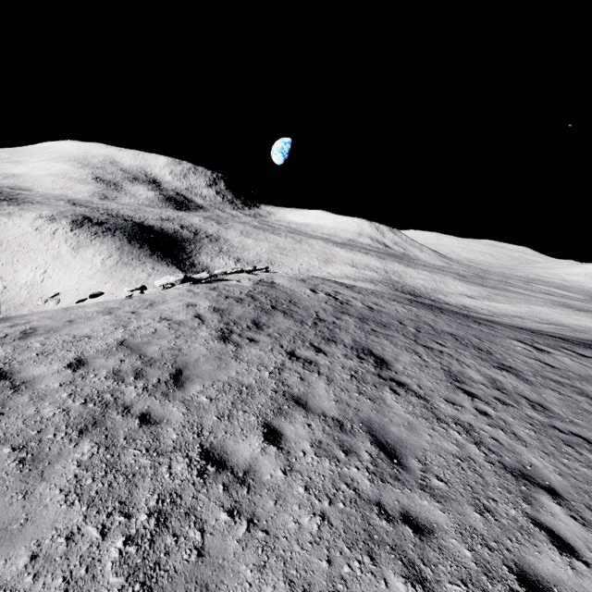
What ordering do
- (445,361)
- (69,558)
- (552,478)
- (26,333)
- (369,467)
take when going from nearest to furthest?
(69,558)
(369,467)
(552,478)
(26,333)
(445,361)

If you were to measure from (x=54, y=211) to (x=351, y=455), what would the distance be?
9493 cm

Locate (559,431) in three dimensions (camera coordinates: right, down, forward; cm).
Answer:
(606, 312, 682)

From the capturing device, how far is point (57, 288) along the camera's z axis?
54.5 m

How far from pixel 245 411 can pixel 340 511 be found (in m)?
2.29

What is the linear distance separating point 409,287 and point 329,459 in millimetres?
74769

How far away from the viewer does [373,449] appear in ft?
16.5

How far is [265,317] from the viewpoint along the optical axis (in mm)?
10859

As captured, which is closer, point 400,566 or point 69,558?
point 69,558

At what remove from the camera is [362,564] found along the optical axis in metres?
3.20

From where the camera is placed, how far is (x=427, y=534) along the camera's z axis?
3.69 metres

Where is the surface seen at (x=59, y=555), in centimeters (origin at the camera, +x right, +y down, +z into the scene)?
(-222, 243, 278)

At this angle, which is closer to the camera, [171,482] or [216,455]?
[171,482]

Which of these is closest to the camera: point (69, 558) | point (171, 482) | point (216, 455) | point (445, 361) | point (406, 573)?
point (69, 558)

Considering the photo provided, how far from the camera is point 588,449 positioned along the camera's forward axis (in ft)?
20.8

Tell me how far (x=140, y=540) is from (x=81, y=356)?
172 inches

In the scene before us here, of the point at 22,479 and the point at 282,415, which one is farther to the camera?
the point at 282,415

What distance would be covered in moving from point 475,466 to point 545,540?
48.2 inches

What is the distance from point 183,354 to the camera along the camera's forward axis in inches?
275

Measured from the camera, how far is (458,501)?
4.27 metres

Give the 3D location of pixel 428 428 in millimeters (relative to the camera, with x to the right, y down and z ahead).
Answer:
(2656, 2656, 5922)

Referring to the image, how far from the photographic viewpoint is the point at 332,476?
4285mm

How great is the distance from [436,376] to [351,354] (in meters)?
2.47
